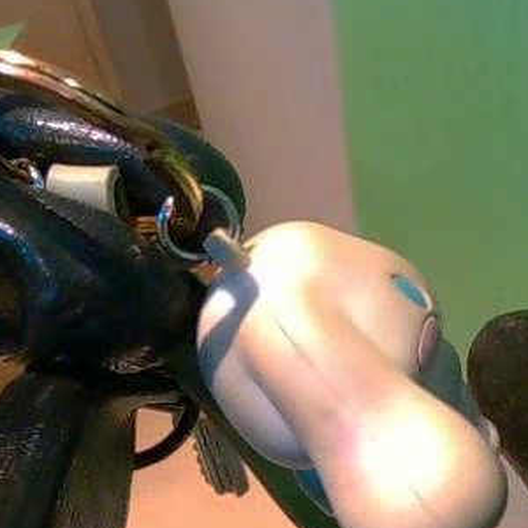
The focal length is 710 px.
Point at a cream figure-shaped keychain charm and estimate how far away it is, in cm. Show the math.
Location: (321, 321)
Opposite edges: (244, 434), (431, 358)
Apparent size = √((431 - 244)² + (434 - 358)²) = 202 px
Actual size ≈ 2.4 cm
Distance = focal length × actual size / apparent size = 710 × 2.4 / 202 = 8.4 cm
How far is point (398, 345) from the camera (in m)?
0.080
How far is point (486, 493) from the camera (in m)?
0.069
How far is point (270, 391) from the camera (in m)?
0.078
